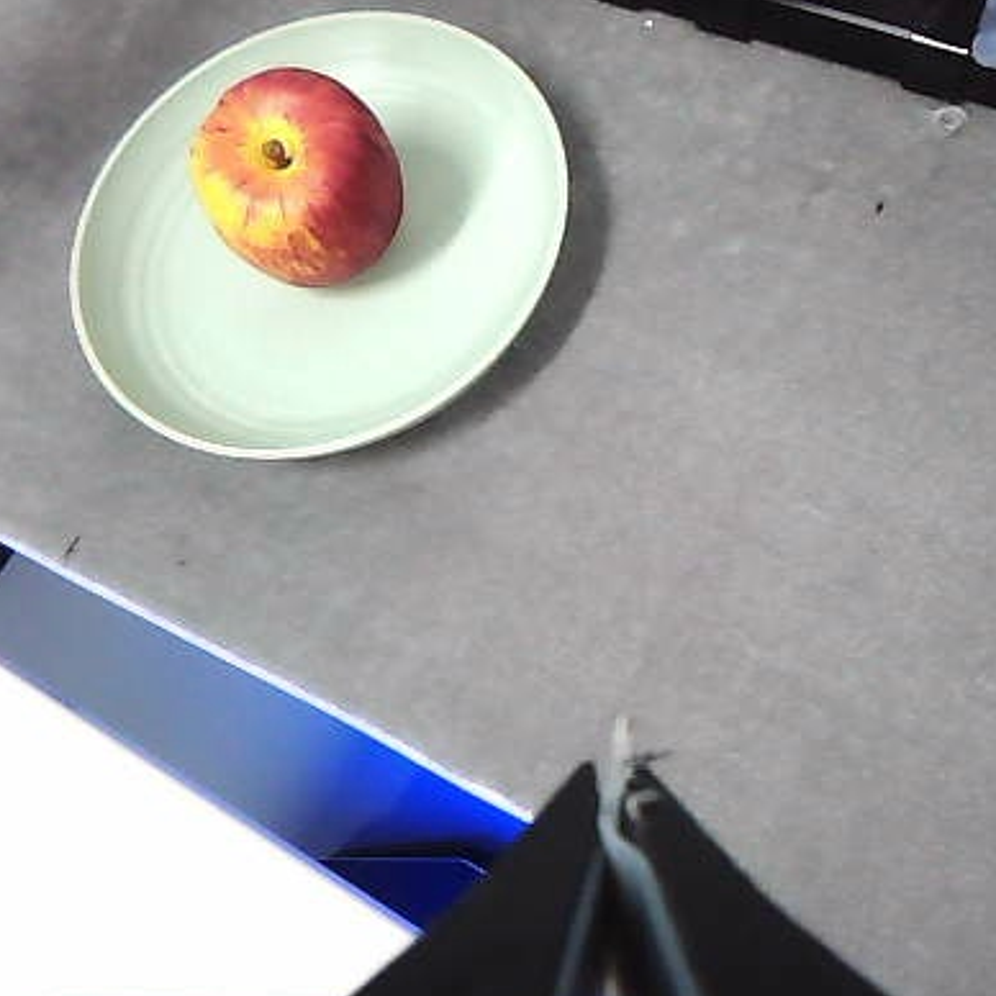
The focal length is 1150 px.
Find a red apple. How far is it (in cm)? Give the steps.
Position in the image: (301, 175)
Edges: (211, 223), (385, 135)
Apparent size = √((385 - 211)² + (223 - 135)²) = 195 px
Actual size ≈ 6.9 cm
Distance = focal length × actual size / apparent size = 1150 × 6.9 / 195 = 40.7 cm
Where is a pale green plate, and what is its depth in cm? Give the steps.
Position in the image: (240, 355)
Edges: (84, 355), (555, 120)
Apparent size = √((555 - 84)² + (355 - 120)²) = 526 px
Actual size ≈ 20.0 cm
Distance = focal length × actual size / apparent size = 1150 × 20.0 / 526 = 43.7 cm
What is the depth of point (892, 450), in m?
0.40
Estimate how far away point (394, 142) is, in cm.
47.7
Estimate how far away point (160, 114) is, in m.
0.48
